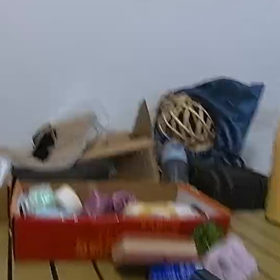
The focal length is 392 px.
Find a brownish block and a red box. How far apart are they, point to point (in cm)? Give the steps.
Brownish block: pixel (154, 249), depth ≈ 48.0 cm
Red box: pixel (92, 242), depth ≈ 53.9 cm
Offset across the image ≈ 7.7 cm
Depth offset = 53.9 - 48.0 = 5.9 cm
Straight-line distance = √(offset across the image² + depth offset²) = √(7.7² + 5.9²) = 9.7 cm
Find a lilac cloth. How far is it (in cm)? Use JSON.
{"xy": [229, 262], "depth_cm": 44.0}
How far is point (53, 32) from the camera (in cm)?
122.4
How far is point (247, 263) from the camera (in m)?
0.450
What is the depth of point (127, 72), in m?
1.293
